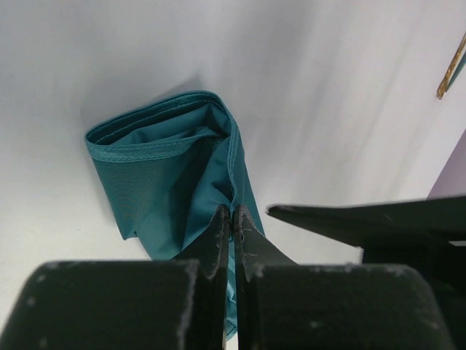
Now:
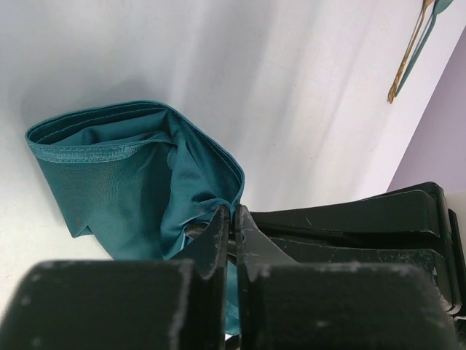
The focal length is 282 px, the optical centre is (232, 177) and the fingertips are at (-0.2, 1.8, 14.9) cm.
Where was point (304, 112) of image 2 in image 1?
[345, 111]
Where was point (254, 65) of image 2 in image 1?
[294, 62]
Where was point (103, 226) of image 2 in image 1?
[148, 226]
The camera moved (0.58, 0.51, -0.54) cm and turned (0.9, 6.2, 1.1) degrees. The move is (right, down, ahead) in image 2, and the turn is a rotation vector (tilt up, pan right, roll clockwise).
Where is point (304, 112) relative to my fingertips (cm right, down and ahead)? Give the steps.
Same point in image 1: (345, 111)
Lens distortion: small
With the camera's turn undone = (345, 111) rotated by (-0.9, -6.2, -1.1) degrees = (309, 116)
Parallax in x = 309 - 304 = 5 px, too small to triangulate
Depth ≈ 30.3 cm
Right of the camera = (x - centre x) * depth / focal length = (304 - 232) * 30.3 / 282 = 7.7 cm
Down from the camera = (y - centre y) * depth / focal length = (112 - 177) * 30.3 / 282 = -7.0 cm
Offset = (right, down, depth) - fingertips = (7.7, -7.0, 30.3) - (-0.2, 1.8, 14.9) = (7.9, -8.8, 15.4) cm
Between the fingers? no
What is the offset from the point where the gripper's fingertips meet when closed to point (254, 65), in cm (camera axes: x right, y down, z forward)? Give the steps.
Same point in image 1: (294, 62)
Lens distortion: small
With the camera's turn undone = (294, 62) rotated by (-0.9, -6.2, -1.1) degrees = (260, 68)
Parallax in x = 260 - 254 = 6 px, too small to triangulate
Depth ≈ 22.5 cm
Right of the camera = (x - centre x) * depth / focal length = (254 - 232) * 22.5 / 282 = 1.8 cm
Down from the camera = (y - centre y) * depth / focal length = (65 - 177) * 22.5 / 282 = -8.9 cm
Offset = (right, down, depth) - fingertips = (1.8, -8.9, 22.5) - (-0.2, 1.8, 14.9) = (2.0, -10.7, 7.6) cm
Between the fingers? no
